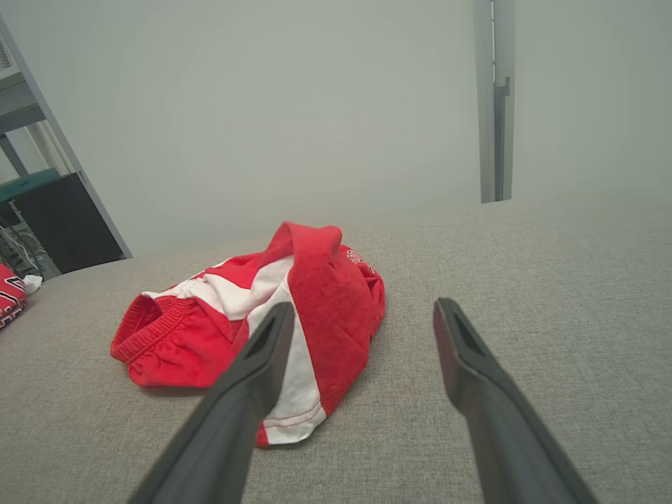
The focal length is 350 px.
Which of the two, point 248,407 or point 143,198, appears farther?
point 143,198

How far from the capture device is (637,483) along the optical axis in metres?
0.142

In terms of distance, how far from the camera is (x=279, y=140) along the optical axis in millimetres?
765

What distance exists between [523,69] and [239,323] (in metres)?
0.682

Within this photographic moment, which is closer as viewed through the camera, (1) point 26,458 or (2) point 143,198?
(1) point 26,458

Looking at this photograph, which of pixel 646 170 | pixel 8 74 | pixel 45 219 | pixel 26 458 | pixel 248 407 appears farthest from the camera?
pixel 45 219

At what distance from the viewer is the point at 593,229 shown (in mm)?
337

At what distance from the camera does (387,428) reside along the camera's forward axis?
0.197 metres

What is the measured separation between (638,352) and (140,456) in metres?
0.332

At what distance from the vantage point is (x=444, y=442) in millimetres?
182

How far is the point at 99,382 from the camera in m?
0.298

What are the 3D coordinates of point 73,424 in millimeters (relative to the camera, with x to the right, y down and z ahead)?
(-204, 134, 265)

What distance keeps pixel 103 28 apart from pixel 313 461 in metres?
0.895

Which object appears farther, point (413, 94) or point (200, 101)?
point (200, 101)

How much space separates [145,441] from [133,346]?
0.232ft

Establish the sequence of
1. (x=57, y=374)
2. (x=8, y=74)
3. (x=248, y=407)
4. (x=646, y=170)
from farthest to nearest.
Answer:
1. (x=8, y=74)
2. (x=646, y=170)
3. (x=57, y=374)
4. (x=248, y=407)

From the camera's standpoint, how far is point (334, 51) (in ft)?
2.220

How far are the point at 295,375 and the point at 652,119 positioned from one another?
0.816 m

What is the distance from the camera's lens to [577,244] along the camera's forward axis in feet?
1.043

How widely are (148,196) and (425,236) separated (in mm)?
746

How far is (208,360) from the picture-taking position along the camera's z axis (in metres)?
0.256

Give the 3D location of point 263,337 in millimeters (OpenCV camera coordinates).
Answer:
(-19, 23, 91)

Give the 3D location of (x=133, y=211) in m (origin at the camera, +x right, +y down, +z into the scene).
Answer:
(-0.508, -0.101, 0.909)
